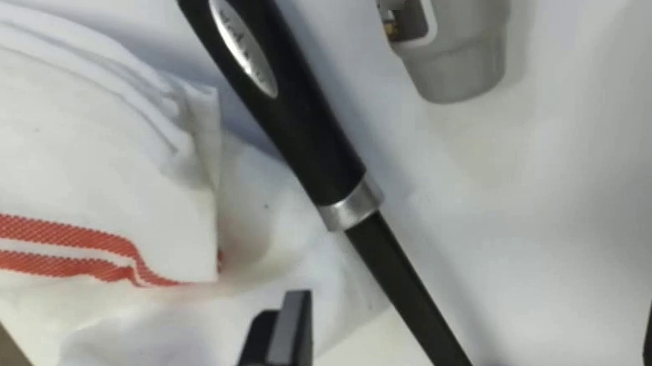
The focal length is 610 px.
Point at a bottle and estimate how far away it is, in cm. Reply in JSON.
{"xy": [457, 23], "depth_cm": 18.4}
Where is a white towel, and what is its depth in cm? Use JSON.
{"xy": [36, 144], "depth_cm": 23.0}
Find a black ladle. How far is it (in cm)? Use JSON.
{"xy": [278, 85], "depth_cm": 20.6}
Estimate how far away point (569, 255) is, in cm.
24.8
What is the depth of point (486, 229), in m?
0.248
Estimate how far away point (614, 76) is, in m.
0.214
